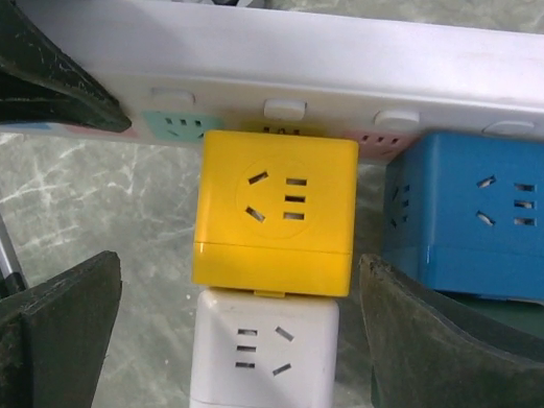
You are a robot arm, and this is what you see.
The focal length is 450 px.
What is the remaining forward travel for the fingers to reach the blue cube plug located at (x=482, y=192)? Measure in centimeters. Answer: 3.0 centimeters.
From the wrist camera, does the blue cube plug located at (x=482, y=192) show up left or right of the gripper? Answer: Right.
